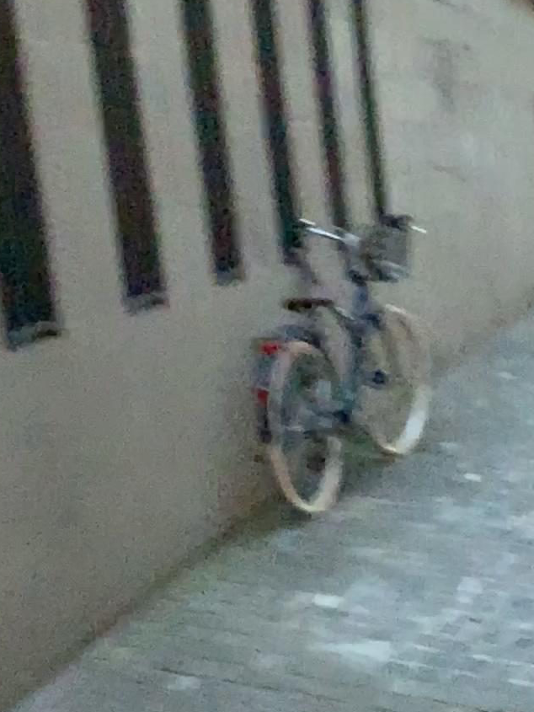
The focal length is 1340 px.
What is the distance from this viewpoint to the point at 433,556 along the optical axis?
458 centimetres

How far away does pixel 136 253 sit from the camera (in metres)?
4.82

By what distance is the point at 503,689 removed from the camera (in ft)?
11.4

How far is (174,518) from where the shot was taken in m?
4.85

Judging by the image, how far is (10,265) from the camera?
3.91 metres

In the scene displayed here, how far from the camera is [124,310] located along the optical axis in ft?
15.3

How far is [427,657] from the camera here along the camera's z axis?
3696mm

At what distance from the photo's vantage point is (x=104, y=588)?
14.2 feet
